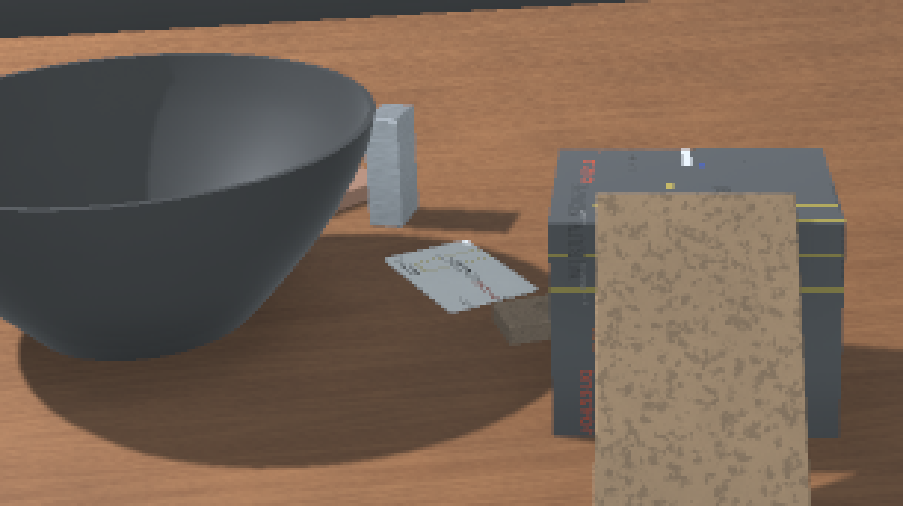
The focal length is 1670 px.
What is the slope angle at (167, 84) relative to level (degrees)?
70
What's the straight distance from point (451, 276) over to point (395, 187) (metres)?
0.089
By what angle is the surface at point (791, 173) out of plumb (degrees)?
90
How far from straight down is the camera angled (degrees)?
68
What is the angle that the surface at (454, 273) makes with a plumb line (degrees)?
90
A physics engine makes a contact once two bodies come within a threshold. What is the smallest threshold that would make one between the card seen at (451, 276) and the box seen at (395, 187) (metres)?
0.039
